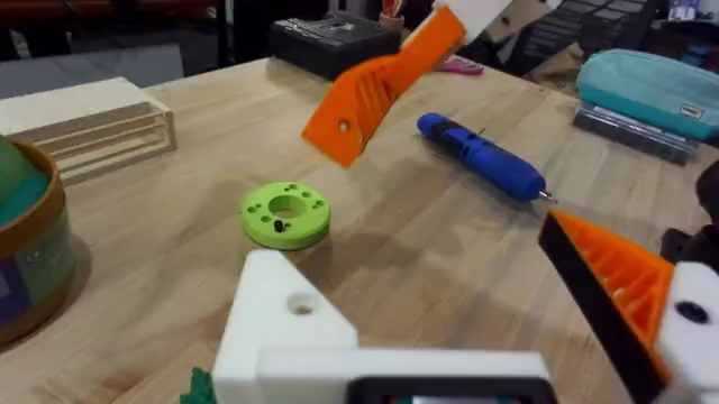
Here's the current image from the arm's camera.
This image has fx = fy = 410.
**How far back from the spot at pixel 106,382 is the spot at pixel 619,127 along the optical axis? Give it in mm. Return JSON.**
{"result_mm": 430}

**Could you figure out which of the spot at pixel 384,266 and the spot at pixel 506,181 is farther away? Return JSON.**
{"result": "spot at pixel 506,181"}

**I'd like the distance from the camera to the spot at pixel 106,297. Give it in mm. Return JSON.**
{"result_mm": 321}

